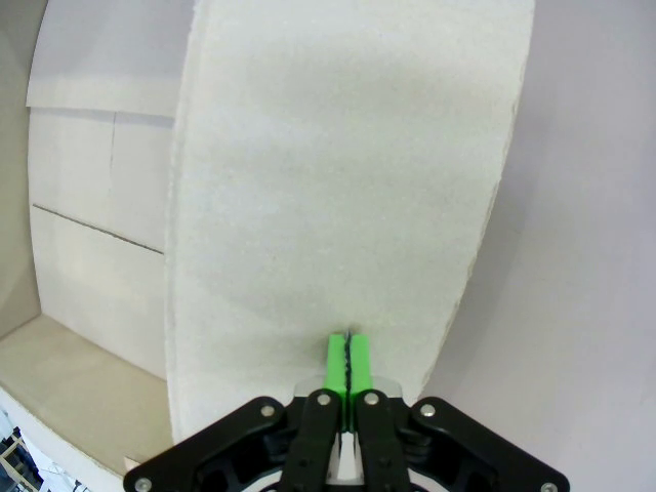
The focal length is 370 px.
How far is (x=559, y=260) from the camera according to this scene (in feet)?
0.640

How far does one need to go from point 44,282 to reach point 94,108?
0.193 metres

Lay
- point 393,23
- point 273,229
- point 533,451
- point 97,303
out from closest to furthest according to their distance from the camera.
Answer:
point 393,23
point 273,229
point 533,451
point 97,303

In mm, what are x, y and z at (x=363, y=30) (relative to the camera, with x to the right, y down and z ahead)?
(11, -67, 96)

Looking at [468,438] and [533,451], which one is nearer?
[468,438]

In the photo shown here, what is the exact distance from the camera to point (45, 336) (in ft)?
0.939

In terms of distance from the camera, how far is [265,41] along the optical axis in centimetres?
9.8

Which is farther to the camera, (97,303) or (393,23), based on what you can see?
(97,303)

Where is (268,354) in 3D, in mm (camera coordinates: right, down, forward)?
(-23, 39, 134)

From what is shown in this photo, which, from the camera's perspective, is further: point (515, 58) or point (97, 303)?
point (97, 303)

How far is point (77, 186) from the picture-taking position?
25.0 centimetres

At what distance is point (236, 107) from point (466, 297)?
0.175 m

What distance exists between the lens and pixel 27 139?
24.6 cm

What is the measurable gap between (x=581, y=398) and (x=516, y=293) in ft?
0.389

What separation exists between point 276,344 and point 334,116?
0.083m

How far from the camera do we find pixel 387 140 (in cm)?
10.7

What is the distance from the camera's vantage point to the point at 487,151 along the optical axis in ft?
0.349

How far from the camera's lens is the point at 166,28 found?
195mm

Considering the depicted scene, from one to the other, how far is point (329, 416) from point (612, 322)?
0.225 m

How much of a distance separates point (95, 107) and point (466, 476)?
30.8cm

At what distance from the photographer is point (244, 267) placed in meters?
0.122

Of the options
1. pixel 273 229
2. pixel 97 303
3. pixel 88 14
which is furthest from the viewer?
pixel 97 303

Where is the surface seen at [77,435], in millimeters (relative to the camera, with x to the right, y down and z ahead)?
(-194, 142, 210)
